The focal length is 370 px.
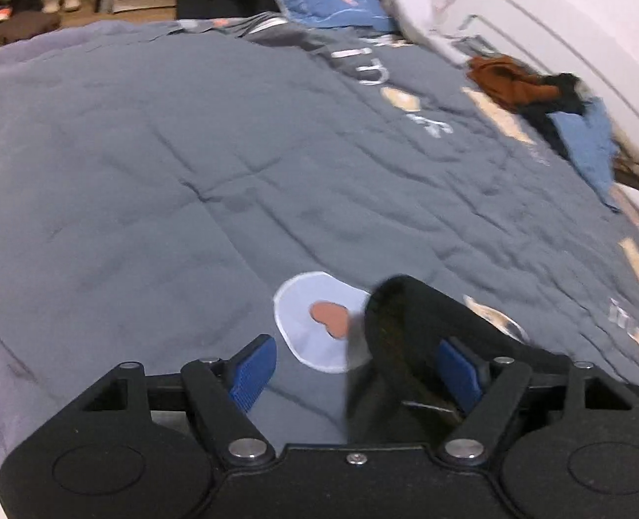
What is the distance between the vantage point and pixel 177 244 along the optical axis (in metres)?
0.208

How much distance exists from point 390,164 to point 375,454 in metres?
0.333

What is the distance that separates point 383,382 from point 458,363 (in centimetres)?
8.6

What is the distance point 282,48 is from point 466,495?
0.496 metres

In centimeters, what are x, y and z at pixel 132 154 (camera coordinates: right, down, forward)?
(-13.3, -7.2, 22.8)

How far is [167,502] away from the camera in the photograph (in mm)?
48

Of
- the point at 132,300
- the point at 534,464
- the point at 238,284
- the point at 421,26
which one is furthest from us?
the point at 421,26

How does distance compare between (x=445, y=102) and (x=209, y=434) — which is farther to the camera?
(x=445, y=102)

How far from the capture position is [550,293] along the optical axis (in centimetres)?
35.9

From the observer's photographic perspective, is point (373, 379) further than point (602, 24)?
No

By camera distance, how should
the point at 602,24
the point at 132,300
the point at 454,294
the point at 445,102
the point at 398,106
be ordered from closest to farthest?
the point at 132,300 → the point at 454,294 → the point at 398,106 → the point at 445,102 → the point at 602,24

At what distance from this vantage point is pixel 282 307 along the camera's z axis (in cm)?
21.4

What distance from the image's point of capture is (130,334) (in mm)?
166

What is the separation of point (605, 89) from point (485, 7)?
677mm

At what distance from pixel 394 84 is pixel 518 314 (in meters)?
0.380

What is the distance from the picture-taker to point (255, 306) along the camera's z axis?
207 mm

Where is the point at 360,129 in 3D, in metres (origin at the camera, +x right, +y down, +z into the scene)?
(0.042, -0.140, 0.381)

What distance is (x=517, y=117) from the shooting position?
0.830m

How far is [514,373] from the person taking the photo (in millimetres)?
84

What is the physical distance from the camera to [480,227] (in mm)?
365

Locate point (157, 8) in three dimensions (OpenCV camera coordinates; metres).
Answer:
(-0.827, -1.198, 1.368)

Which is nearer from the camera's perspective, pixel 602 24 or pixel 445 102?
pixel 445 102

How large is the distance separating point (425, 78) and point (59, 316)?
0.660 m
